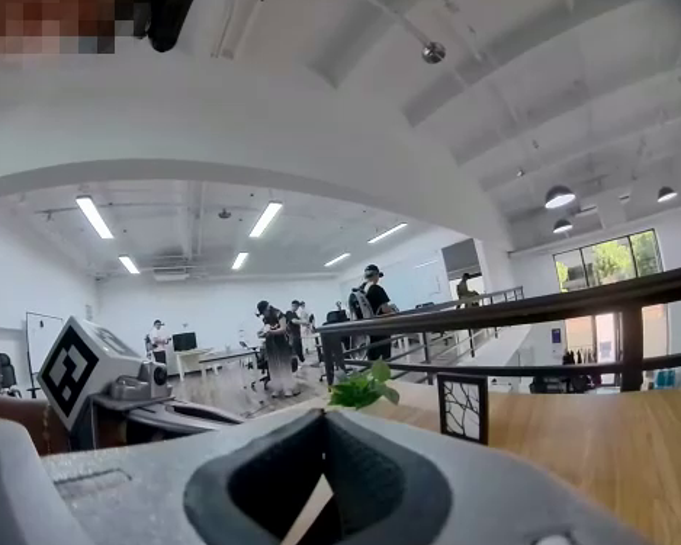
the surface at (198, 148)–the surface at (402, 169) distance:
2.2 m
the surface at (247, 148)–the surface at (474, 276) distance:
4.8 m
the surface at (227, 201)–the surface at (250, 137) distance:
2.5 m
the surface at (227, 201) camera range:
3.6 m
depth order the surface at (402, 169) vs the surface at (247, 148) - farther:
the surface at (402, 169)
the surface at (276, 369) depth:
3.0 m
